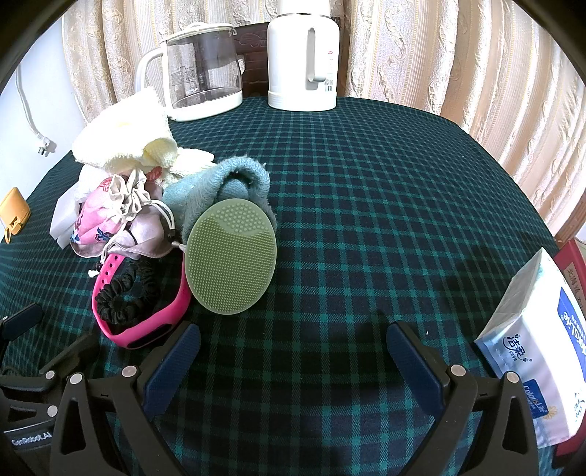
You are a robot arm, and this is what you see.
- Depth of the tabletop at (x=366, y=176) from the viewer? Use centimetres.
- approximately 19.9 cm
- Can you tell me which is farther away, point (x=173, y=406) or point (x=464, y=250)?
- point (x=464, y=250)
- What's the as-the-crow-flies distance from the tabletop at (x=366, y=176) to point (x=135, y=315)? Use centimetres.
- approximately 21.8 cm
